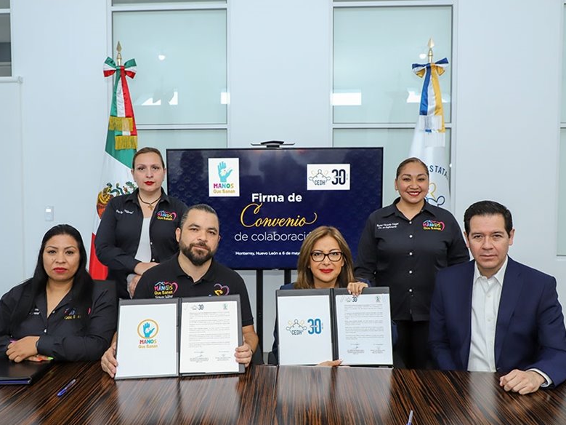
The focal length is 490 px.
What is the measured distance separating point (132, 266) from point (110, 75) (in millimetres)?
2007

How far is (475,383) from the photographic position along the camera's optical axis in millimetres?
1695

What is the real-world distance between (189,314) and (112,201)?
1.59m

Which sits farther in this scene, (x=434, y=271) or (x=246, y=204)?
(x=246, y=204)

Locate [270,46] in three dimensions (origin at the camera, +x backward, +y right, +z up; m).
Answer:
(-4.36, -0.11, 1.47)

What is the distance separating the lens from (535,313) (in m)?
1.97

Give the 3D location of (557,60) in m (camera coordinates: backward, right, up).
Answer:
(-4.35, 2.39, 1.33)

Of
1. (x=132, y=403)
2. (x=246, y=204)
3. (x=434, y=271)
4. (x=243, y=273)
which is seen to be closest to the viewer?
(x=132, y=403)

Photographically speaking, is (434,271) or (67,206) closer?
(434,271)

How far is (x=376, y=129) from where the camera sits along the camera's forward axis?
15.0ft

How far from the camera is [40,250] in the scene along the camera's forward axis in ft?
7.26

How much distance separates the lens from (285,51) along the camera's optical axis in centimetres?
436

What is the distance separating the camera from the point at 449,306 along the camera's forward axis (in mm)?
2134

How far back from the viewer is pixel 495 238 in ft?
6.66

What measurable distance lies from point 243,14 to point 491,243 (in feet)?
10.6

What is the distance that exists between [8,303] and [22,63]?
3.17 meters

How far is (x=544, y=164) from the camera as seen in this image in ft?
14.4

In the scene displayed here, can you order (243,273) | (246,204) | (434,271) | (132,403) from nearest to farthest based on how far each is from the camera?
(132,403), (434,271), (246,204), (243,273)

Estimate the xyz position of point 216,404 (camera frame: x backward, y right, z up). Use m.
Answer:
(-1.48, -0.20, -0.58)

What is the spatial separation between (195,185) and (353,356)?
7.66ft

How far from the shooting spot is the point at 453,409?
1.48 metres

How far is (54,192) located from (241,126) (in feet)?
6.06

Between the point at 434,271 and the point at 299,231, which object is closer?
the point at 434,271
